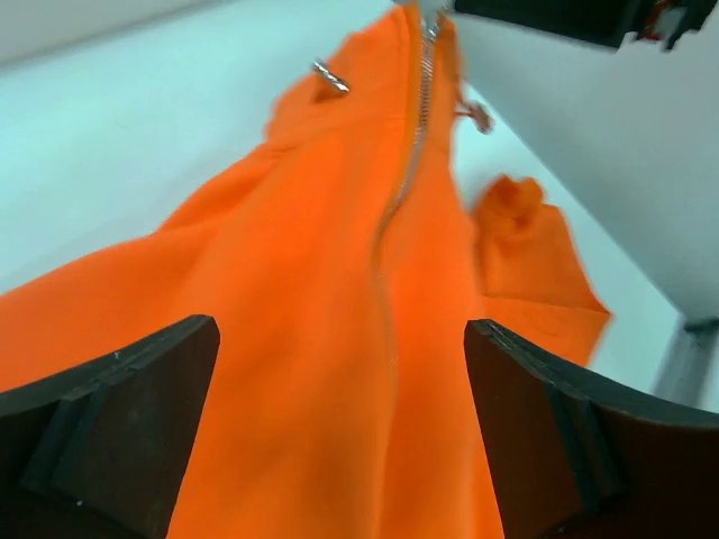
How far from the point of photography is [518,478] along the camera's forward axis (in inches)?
3.94

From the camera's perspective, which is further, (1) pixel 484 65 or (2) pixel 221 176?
(1) pixel 484 65

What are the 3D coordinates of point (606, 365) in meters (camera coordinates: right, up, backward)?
(0.304, -0.108, -0.527)

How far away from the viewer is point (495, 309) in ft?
1.515

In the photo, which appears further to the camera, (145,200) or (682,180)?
(682,180)

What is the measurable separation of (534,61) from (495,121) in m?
0.092

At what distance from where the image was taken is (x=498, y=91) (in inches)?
25.62

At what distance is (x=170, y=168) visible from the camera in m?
0.408

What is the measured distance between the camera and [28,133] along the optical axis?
0.372 m

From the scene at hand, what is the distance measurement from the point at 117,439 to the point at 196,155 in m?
0.382

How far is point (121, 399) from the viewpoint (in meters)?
0.090

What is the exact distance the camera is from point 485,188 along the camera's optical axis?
558mm

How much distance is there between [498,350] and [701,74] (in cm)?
57.6

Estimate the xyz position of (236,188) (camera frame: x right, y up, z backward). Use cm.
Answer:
(-9.7, 7.2, -35.7)

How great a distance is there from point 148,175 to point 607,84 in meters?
0.558

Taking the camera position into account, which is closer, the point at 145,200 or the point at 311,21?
the point at 145,200

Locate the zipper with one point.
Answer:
(418, 128)

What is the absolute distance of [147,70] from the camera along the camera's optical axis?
0.437 metres
